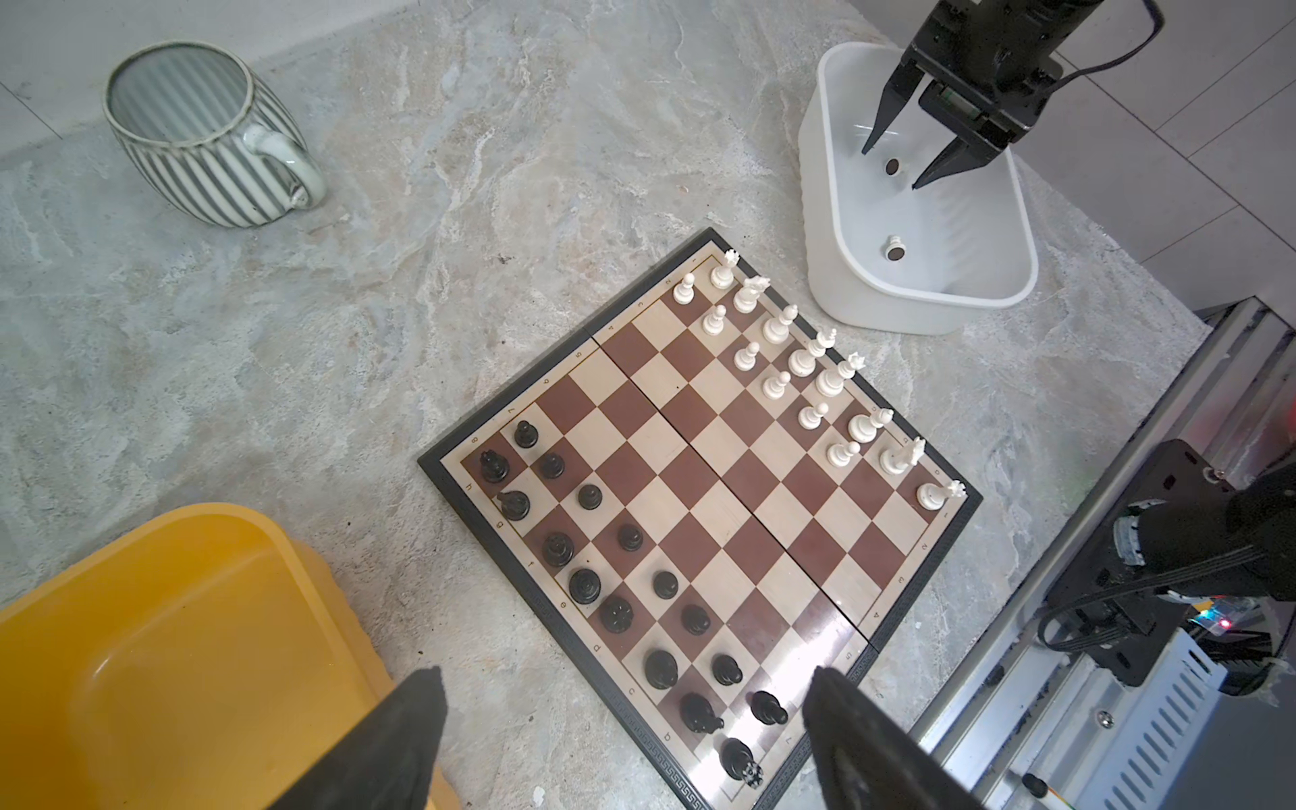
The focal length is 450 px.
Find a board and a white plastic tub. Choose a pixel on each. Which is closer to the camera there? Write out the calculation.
Board: at (803, 547), depth ≈ 30.9 cm
White plastic tub: at (965, 271), depth ≈ 40.1 cm
Compare the depths: 30.9 < 40.1
Closer: board
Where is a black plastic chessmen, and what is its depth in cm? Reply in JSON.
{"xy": [582, 586], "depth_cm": 28.0}
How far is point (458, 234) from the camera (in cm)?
37.3
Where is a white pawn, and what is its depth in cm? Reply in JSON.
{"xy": [861, 426], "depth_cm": 33.4}
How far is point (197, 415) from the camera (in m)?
0.307
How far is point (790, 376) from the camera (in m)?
0.323
